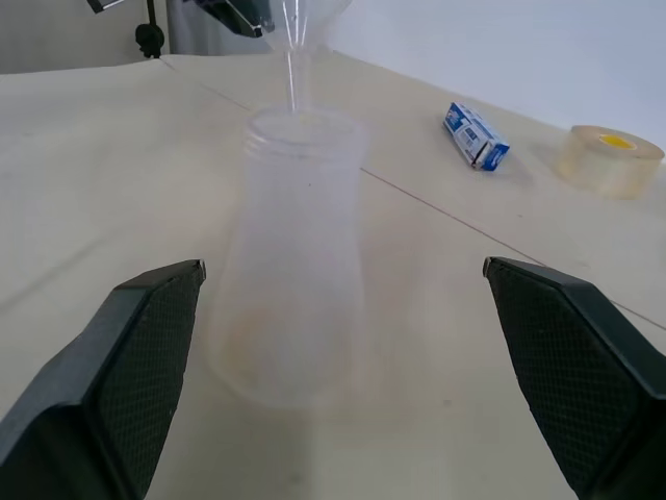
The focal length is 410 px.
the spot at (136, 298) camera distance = 7 cm
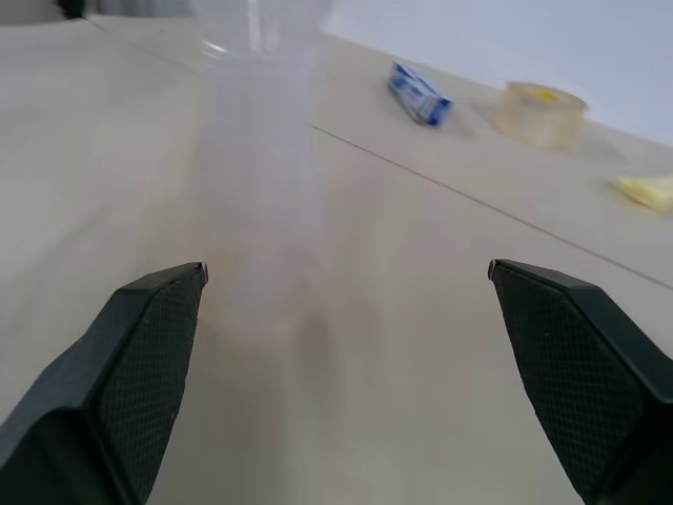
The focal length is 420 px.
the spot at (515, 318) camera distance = 9 cm
